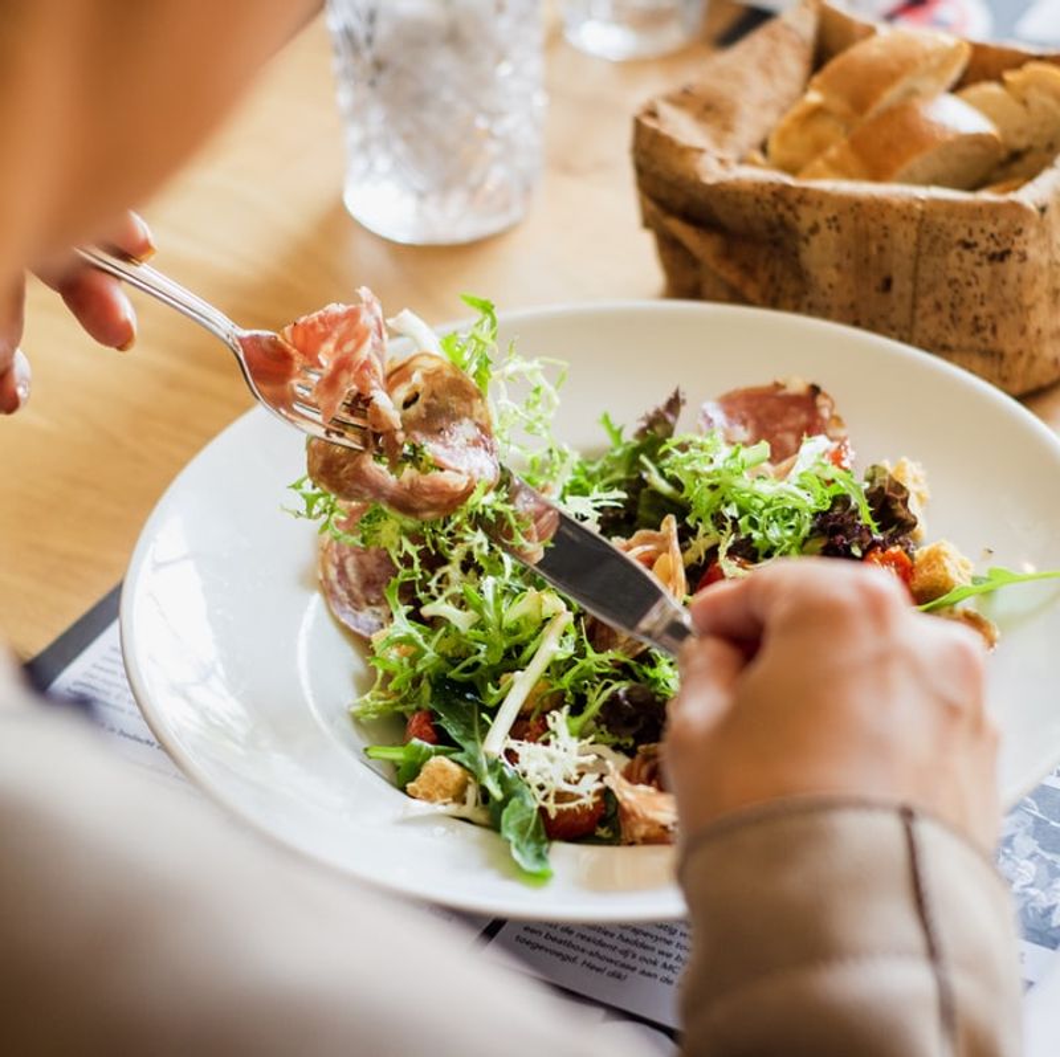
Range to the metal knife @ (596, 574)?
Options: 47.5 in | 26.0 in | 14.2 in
26.0 in
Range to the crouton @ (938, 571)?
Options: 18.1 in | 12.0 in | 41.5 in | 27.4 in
27.4 in
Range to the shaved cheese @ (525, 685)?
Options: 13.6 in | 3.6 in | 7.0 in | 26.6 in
26.6 in
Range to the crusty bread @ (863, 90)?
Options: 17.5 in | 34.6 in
34.6 in
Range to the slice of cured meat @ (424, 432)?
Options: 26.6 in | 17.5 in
26.6 in
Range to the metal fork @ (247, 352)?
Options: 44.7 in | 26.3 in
26.3 in
